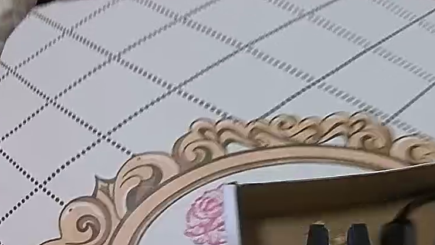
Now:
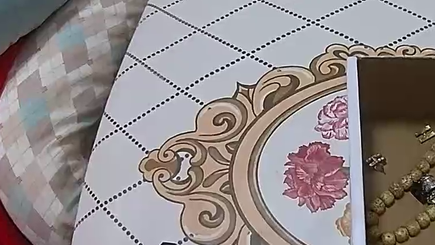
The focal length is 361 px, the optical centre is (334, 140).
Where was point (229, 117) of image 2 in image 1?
[92, 221]
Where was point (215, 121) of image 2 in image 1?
[79, 226]
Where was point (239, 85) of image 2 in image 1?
[97, 180]
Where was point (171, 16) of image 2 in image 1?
[23, 80]
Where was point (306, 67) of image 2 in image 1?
[169, 153]
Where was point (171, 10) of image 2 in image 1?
[22, 72]
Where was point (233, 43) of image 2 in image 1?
[87, 120]
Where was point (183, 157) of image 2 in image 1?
out of view
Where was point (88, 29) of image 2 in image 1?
out of view
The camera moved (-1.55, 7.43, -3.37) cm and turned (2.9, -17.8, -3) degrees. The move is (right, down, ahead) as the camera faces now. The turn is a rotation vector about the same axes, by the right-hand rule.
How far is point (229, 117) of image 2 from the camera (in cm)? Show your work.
Same point in image 1: (92, 221)
Lens distortion: too large to triangulate
Depth: about 26.4 cm
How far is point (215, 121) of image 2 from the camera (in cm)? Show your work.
Same point in image 1: (79, 226)
Lens distortion: too large to triangulate
Depth: about 26.3 cm
